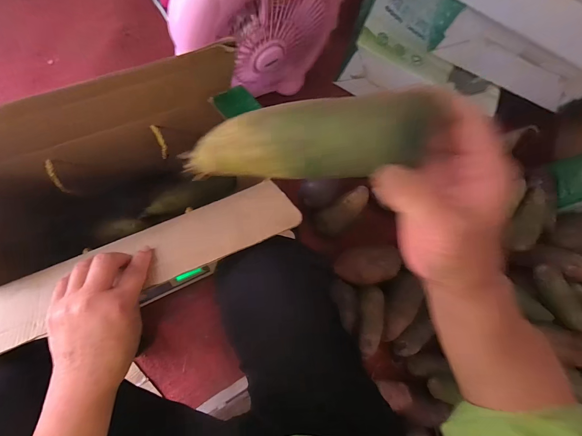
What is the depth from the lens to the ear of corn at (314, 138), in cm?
20.7
